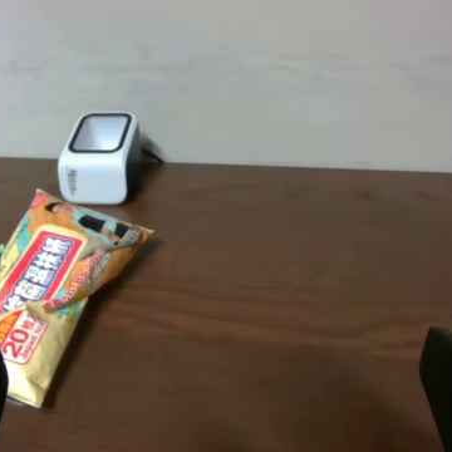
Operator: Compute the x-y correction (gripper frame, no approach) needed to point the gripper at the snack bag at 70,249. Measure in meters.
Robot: 0.114 m left and 0.090 m down.
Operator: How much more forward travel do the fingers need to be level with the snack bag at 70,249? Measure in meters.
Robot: 0.230 m.
